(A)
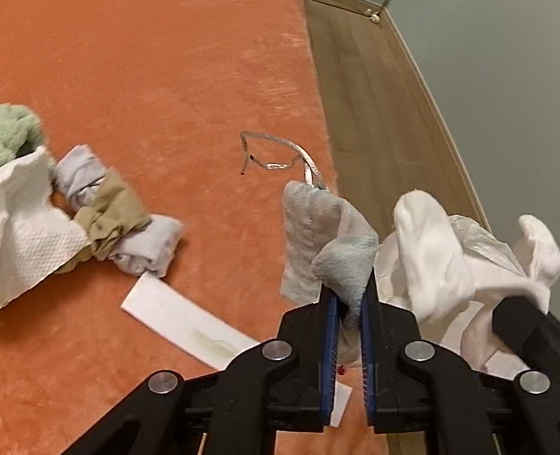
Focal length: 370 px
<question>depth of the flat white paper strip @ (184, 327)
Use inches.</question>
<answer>12.8</answer>
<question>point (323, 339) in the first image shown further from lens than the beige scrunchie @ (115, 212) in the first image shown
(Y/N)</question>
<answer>N</answer>
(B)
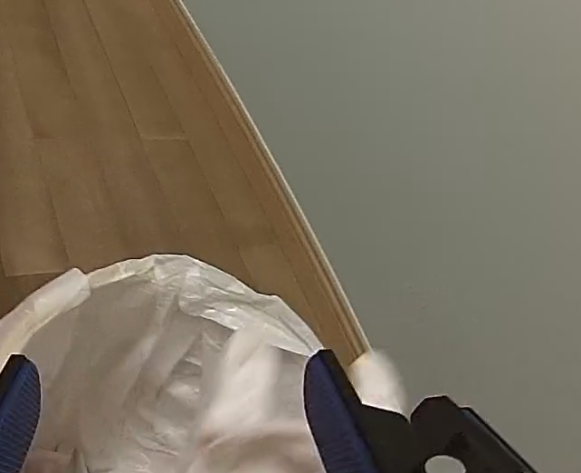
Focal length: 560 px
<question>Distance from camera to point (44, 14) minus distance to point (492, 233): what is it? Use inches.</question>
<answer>13.6</answer>
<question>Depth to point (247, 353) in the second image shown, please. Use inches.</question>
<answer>15.5</answer>
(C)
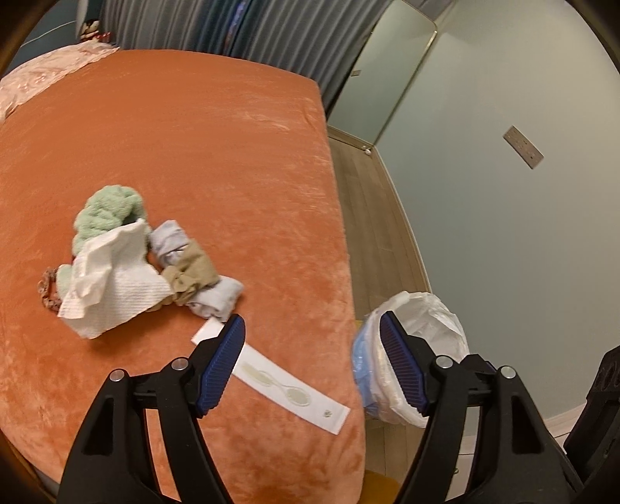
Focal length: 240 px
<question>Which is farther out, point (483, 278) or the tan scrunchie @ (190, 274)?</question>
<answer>point (483, 278)</answer>
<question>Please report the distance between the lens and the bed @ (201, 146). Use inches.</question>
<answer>18.0</answer>
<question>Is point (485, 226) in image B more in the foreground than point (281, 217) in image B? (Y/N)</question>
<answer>Y</answer>
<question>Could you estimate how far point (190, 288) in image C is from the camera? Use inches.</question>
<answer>9.5</answer>
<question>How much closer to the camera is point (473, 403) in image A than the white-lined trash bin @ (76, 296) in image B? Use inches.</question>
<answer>10.1</answer>
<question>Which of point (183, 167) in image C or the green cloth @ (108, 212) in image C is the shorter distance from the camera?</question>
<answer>green cloth @ (108, 212) in image C</answer>
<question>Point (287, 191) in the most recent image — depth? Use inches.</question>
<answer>18.7</answer>
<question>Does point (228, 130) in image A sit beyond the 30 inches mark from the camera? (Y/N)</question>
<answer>N</answer>
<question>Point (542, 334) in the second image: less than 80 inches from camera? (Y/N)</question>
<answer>Y</answer>
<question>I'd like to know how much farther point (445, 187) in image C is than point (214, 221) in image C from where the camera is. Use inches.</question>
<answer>31.7</answer>
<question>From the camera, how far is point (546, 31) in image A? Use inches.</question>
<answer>33.6</answer>
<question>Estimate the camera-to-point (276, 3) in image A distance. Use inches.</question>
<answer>26.1</answer>
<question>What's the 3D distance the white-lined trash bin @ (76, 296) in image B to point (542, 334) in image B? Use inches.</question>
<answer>30.2</answer>
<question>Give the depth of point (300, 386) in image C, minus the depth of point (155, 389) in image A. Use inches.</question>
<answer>7.9</answer>
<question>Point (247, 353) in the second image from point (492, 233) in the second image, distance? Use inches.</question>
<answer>24.9</answer>
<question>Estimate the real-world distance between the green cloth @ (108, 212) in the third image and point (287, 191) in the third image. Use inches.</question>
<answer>13.4</answer>
